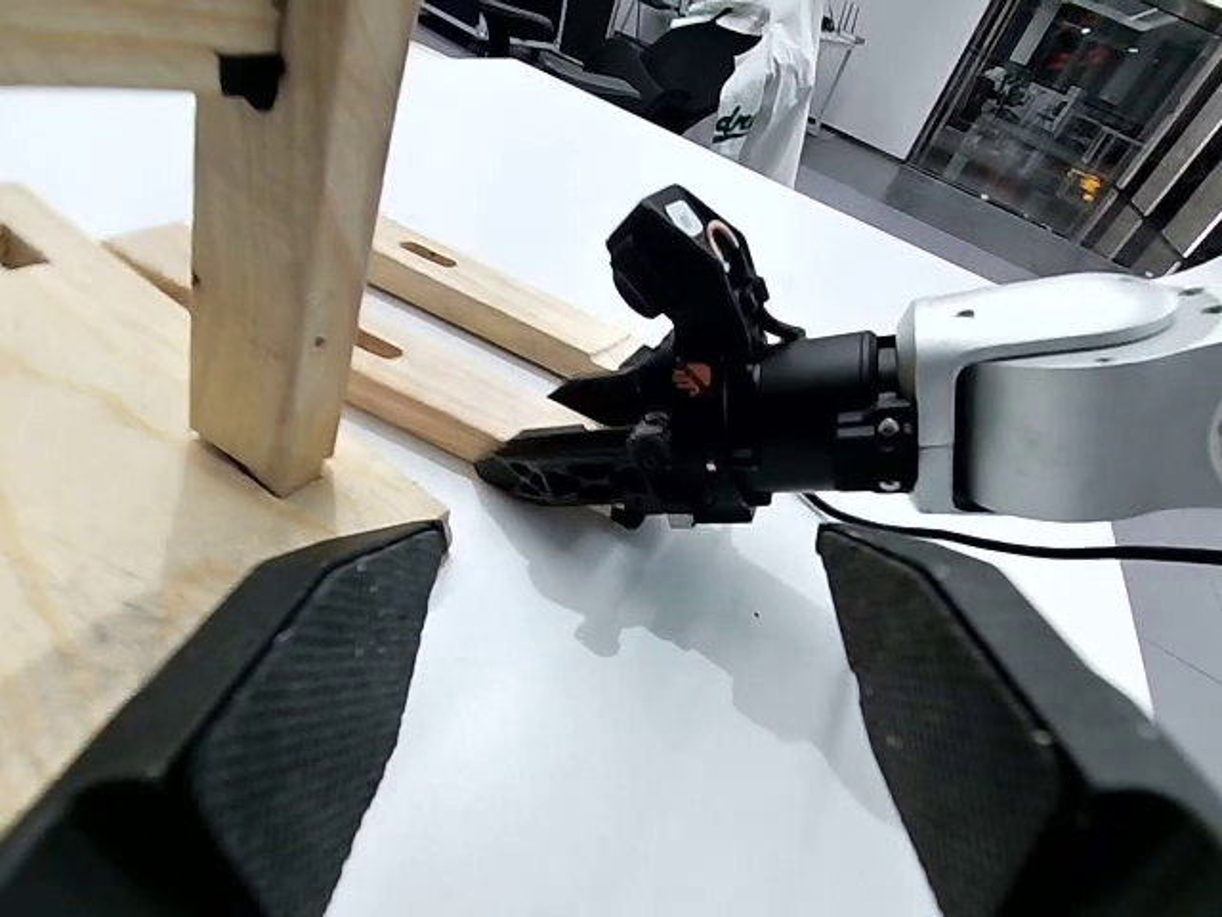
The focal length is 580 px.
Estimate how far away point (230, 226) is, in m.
0.120
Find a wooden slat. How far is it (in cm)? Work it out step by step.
Location: (287, 176)
Edge pixels: (195, 218), (367, 251)
Span in the image = √((367 − 195)² + (251 − 218)²) = 175 px
Actual span ≈ 3.6 cm
Depth = focal length × actual span ÷ span in the image = 580 × 3.6 ÷ 175 = 11.9 cm
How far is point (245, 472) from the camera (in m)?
0.164
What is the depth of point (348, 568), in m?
0.070
